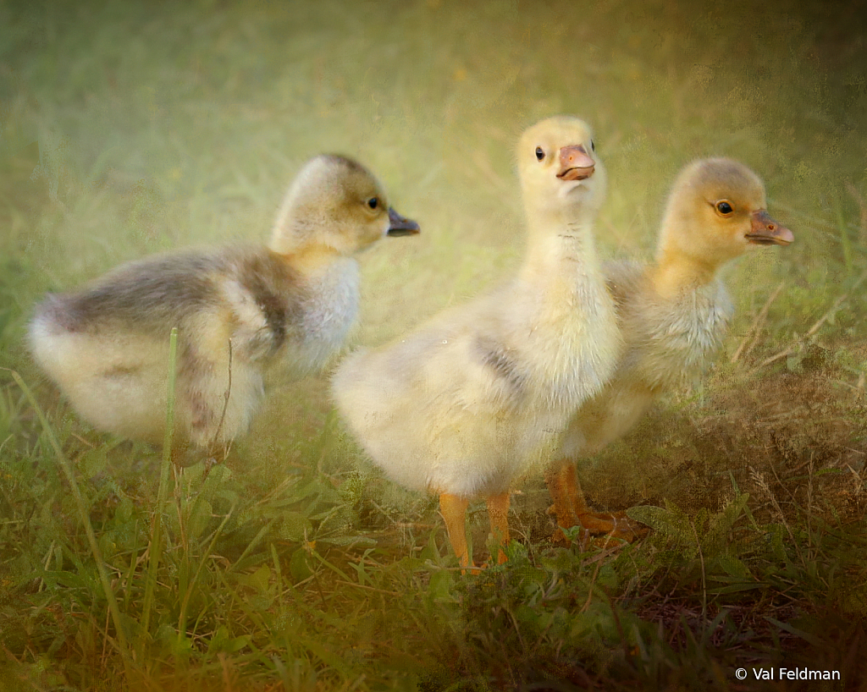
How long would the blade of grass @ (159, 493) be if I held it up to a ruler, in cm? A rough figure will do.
13cm
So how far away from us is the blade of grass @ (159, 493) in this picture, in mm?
628mm
